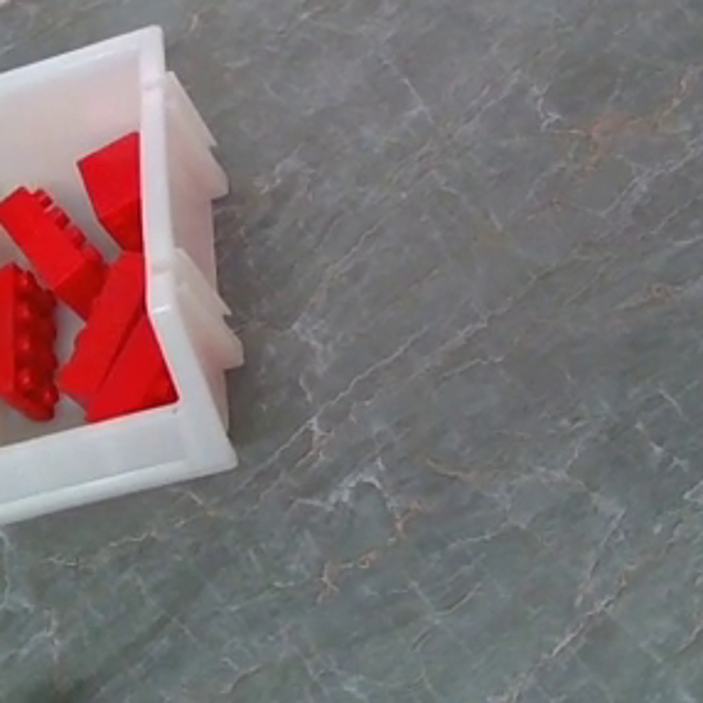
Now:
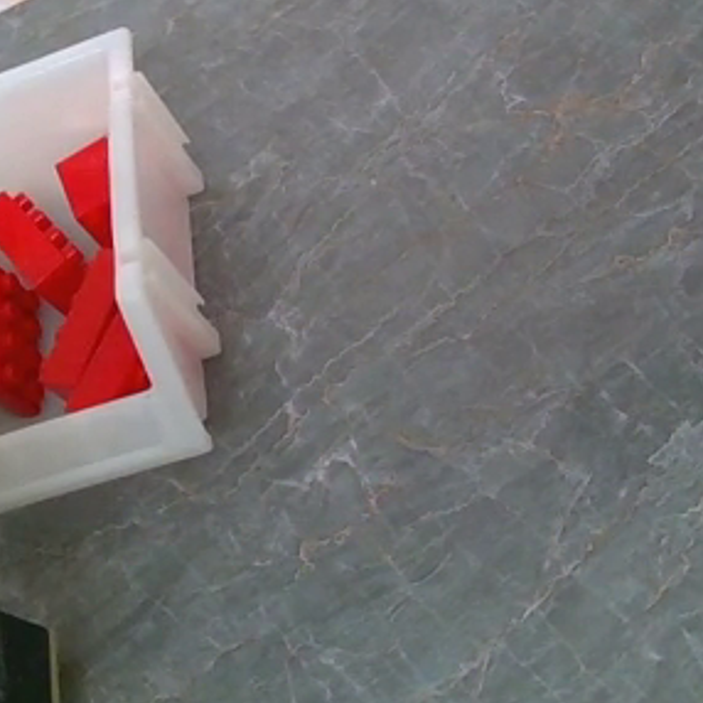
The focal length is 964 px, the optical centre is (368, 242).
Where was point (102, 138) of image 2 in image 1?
[126, 138]
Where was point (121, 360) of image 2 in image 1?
[144, 369]
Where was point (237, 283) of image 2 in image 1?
[260, 292]
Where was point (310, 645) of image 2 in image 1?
[333, 671]
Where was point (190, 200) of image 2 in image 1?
[214, 203]
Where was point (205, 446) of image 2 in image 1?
[229, 462]
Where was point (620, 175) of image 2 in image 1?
[658, 201]
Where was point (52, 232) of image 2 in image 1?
[71, 230]
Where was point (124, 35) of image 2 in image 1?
[156, 34]
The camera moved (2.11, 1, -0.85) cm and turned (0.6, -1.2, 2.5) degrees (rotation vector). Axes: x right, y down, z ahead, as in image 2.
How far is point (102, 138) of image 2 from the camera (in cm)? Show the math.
Same point in image 1: (126, 138)
Lens distortion: small
Without the rotation = (126, 138) rotated by (-0.6, 1.2, -2.5) degrees = (144, 159)
Disparity in x = 144 - 102 = 42 px
Pixels from centre = 144 - 368 = -224 px
Depth = (focal length * move right - pixels from centre * move ahead) / disparity = (964 * 2.11 - (-224) * (-0.85)) / 42 = (2034.04 - 190.4) / 42 = 1843.64 / 42 = 43.9 cm
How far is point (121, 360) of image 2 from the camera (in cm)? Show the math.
Same point in image 1: (144, 369)
Lens distortion: small
Without the rotation = (144, 369) rotated by (-0.6, 1.2, -2.5) degrees = (171, 388)
Disparity in x = 171 - 121 = 50 px
Pixels from centre = 171 - 368 = -197 px
Depth = (focal length * move right - pixels from centre * move ahead) / disparity = (964 * 2.11 - (-197) * (-0.85)) / 50 = (2034.04 - 167.45) / 50 = 1866.59 / 50 = 37.3 cm
